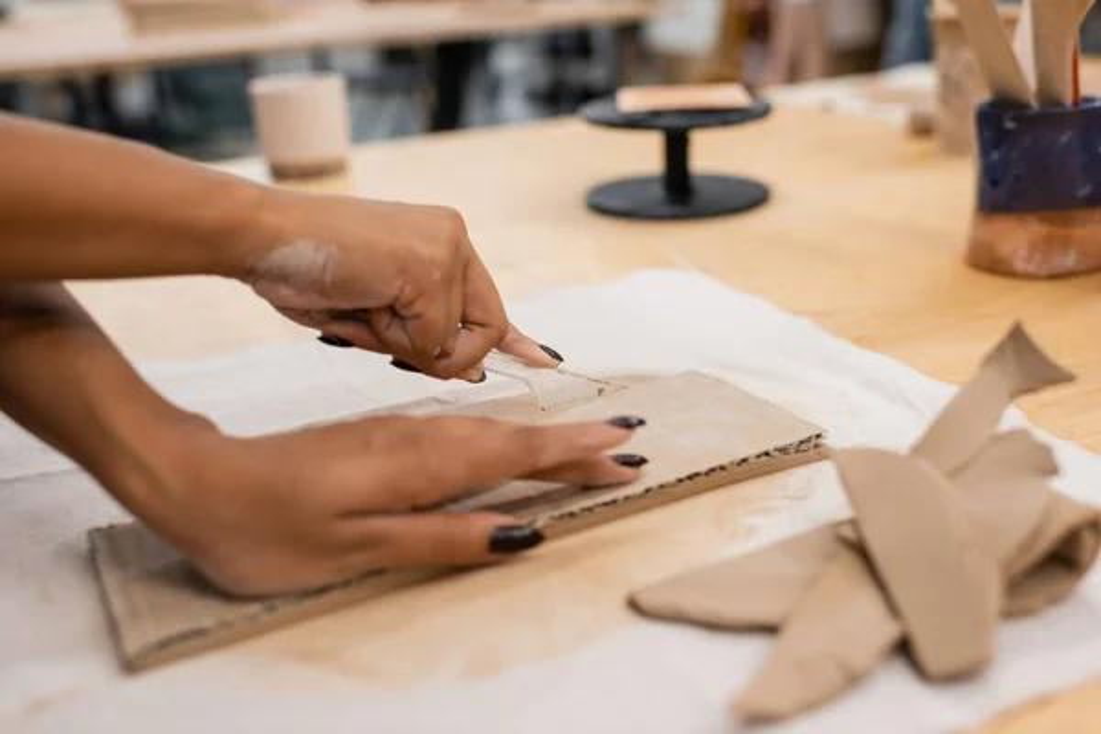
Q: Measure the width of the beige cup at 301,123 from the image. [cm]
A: 8.2 cm.
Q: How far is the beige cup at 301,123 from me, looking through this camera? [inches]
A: 59.2 in.
